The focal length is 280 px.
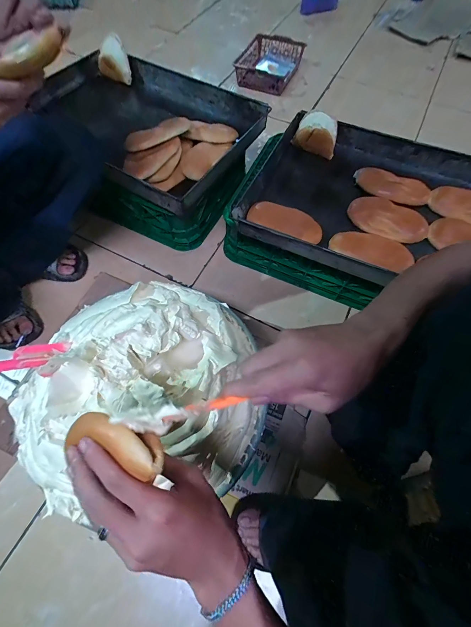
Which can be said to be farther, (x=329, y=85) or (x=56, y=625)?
(x=329, y=85)

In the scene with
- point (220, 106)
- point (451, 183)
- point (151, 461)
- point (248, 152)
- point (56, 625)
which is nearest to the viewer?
point (151, 461)

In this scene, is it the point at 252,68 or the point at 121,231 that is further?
the point at 252,68

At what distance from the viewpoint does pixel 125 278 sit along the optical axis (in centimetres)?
76.3

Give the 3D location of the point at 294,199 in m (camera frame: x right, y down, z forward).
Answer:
(0.143, -0.278, 0.668)

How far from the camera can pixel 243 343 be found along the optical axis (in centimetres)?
49.8

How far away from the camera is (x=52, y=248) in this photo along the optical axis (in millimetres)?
782

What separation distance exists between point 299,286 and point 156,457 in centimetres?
61.4

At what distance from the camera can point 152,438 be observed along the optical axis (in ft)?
0.788

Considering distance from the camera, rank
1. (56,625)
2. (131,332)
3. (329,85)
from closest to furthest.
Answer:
1. (131,332)
2. (56,625)
3. (329,85)

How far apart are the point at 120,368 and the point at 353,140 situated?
786mm

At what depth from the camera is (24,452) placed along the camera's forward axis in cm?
39.8

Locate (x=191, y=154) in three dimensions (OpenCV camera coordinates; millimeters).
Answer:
(-113, -405, 702)

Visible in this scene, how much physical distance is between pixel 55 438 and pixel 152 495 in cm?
24.8

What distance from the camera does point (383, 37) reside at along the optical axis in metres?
1.296

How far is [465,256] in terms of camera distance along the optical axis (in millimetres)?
325

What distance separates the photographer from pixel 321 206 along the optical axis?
660 mm

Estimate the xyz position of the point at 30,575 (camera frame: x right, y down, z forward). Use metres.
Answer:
(-0.369, 0.473, 0.497)

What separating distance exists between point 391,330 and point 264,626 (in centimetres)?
27.9

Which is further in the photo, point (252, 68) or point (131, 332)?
point (252, 68)

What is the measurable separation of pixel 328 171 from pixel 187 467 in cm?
76.7

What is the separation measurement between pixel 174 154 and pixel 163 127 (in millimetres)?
86

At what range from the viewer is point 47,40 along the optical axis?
313 mm
